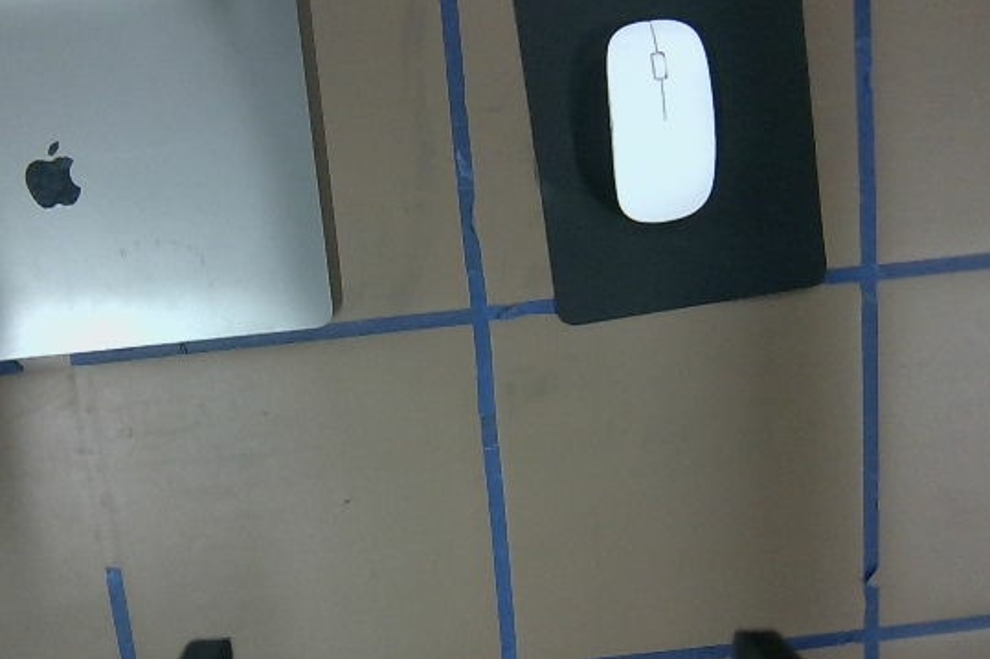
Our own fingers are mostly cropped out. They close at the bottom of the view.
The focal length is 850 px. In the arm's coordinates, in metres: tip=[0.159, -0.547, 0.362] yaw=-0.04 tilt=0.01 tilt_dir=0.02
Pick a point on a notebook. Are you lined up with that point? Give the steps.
Notebook: pixel (70, 166)
Spot straight below the gripper: (428, 379)
Offset right in the picture: about -0.205 m
Offset up in the picture: about 0.132 m
Picture right, in the arm's axes = (cos(yaw), sin(yaw)) = (cos(-0.04), sin(-0.04)) = (0.999, -0.040)
Picture up, in the arm's axes = (-sin(yaw), cos(yaw)) = (0.040, 0.999)
Move = offset right * picture right + offset up * picture up = -0.205 * (0.999, -0.040) + 0.132 * (0.040, 0.999) = (-0.200, 0.140) m
New position = tip + move = (0.159, -0.547) + (-0.200, 0.140) = (-0.041, -0.407) m
Distance to move = sqrt((-0.200)^2 + 0.140^2) = 0.244 m
Lined up (within 0.02 m)? 0.244 >= 0.02, so no
